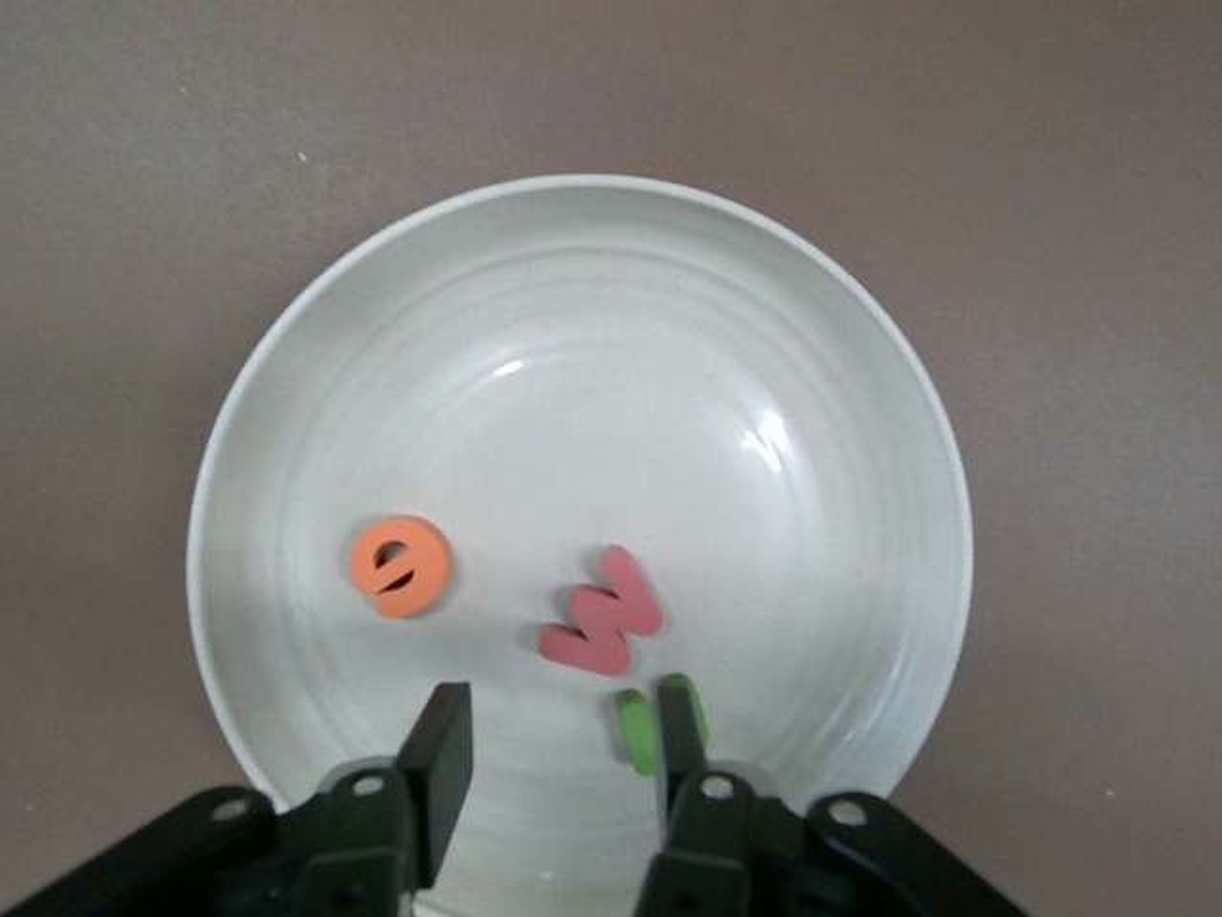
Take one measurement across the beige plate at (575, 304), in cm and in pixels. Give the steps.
Physical size ≈ 19.6 cm
Edges: (211, 707), (927, 376)
Size in the image = √((927 - 211)² + (707 - 376)²) = 789 px
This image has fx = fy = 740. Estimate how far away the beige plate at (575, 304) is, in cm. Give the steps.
Depth = focal length · physical size / size in the image = 740 · 19.6 / 789 = 18.4 cm
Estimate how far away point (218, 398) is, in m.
0.199
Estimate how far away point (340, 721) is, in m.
0.201
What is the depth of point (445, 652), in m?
0.207
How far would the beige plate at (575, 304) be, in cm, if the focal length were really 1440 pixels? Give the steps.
Depth = focal length · physical size / size in the image = 1440 · 19.6 / 789 = 35.8 cm
